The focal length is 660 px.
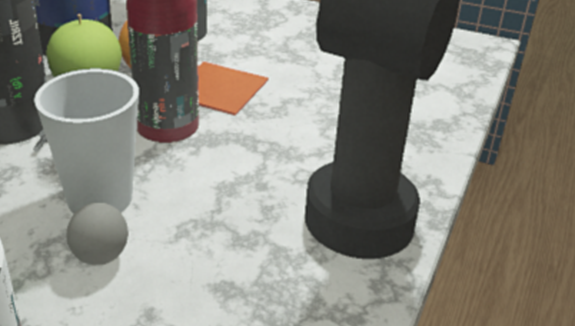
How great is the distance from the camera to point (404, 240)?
0.48 metres

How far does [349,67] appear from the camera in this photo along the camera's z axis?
422 millimetres

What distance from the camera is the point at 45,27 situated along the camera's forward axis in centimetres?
67.7

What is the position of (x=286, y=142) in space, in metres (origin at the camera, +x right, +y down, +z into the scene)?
(-0.001, -0.019, 0.594)

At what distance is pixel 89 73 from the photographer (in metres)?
0.48

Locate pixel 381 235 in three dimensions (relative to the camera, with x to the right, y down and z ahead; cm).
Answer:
(6.2, 4.7, 46.6)

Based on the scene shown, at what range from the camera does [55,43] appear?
60.5 centimetres

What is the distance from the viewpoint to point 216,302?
0.44 m

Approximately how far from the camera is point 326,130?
612 mm

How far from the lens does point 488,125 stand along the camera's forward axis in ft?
2.09

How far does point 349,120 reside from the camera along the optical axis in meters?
0.44
